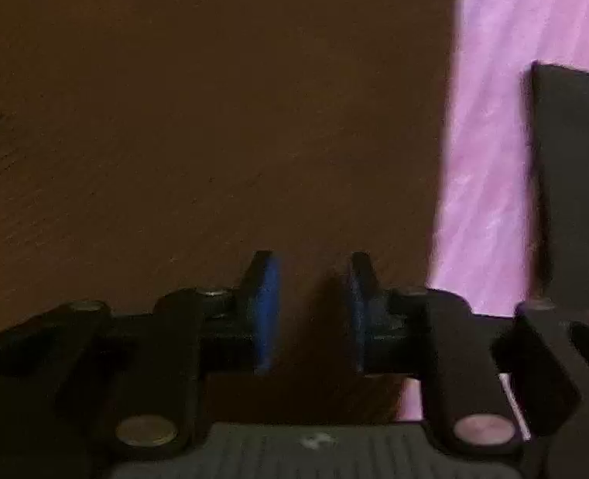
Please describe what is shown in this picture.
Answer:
A black gripper is positioned over a large dark brown expanse, with a bright pink surface beside it and part of a dark, straight-edged object at the right.
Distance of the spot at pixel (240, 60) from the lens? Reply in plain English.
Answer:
The spot at pixel (240, 60) appears at a camera distance of 220 millimeters.
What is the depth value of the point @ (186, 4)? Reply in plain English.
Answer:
The point @ (186, 4) appears at a camera distance of 226 millimeters.
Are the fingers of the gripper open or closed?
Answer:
The gripper's fingers are open, with a gap between them.
